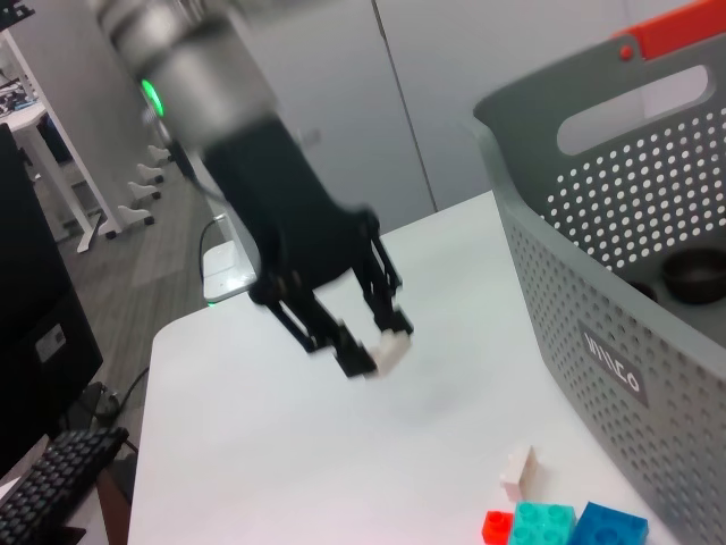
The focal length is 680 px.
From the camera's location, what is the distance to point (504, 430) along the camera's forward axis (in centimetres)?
43.7

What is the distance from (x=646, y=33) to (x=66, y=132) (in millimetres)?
3207

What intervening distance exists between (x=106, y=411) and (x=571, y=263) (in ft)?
6.013

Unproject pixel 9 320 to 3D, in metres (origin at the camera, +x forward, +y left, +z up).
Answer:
(0.802, 0.417, -0.053)

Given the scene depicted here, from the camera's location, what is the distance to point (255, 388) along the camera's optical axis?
1.879 ft

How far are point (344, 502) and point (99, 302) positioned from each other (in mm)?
2486

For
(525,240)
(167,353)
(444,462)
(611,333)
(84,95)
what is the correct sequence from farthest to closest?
(84,95) > (167,353) > (444,462) > (525,240) > (611,333)

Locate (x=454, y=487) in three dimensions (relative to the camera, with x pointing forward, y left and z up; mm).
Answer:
(412, -50, -127)

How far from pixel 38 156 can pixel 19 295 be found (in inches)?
113.04

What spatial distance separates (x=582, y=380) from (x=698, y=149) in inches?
7.99

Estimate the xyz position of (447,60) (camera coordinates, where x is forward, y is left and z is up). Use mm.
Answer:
(767, -86, 238)

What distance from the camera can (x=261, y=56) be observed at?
0.753 m

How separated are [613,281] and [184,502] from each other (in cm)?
34.6

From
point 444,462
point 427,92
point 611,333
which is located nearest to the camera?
point 611,333

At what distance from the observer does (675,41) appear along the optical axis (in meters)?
0.437

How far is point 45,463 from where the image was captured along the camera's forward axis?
0.905 metres

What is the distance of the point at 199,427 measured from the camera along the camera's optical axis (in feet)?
1.819

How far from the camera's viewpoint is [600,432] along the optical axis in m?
0.383

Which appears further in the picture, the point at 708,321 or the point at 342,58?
the point at 342,58

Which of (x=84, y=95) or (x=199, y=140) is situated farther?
(x=84, y=95)

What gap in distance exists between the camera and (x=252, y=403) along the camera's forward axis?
21.85 inches

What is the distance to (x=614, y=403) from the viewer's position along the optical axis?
336mm

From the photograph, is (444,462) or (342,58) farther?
(342,58)
